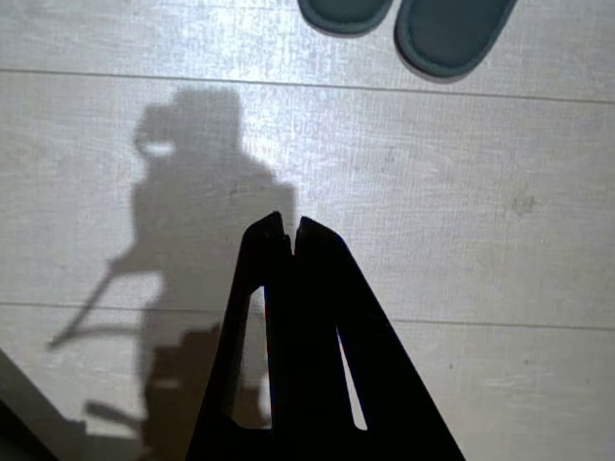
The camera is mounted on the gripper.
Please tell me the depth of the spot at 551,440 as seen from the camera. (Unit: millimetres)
596 millimetres from the camera.

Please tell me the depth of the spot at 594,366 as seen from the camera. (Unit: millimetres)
590 millimetres from the camera.

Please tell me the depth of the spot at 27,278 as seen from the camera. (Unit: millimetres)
518 millimetres from the camera.

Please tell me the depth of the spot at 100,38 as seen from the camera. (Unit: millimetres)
500 millimetres from the camera.

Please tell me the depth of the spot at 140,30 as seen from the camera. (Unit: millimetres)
503 millimetres from the camera.

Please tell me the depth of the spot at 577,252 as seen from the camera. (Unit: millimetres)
573 millimetres from the camera.

